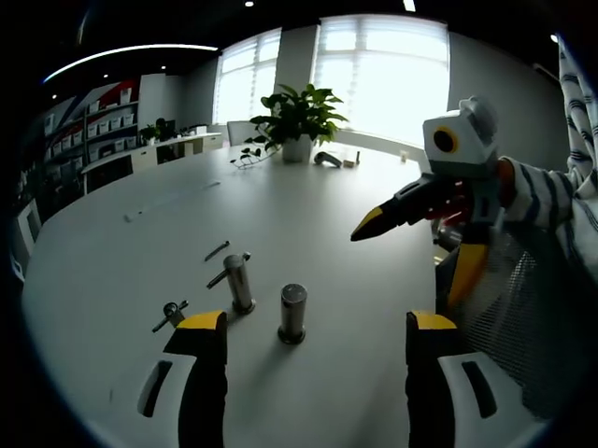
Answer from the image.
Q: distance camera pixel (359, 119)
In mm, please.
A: Pixel (359, 119) lies at roughly 2130 mm from the camera.
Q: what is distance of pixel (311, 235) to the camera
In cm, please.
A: Along the camera's viewing axis, pixel (311, 235) is 33.3 cm out.
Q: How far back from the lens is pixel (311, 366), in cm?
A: Seen from the camera, pixel (311, 366) lies at a depth of 14.3 cm.
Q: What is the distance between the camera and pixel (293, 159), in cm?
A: In camera coordinates, pixel (293, 159) has a depth of 83.2 cm.
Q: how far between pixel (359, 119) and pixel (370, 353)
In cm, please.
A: The actual distance between pixel (359, 119) and pixel (370, 353) is close to 251.7 cm.
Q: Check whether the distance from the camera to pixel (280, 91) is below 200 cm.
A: No
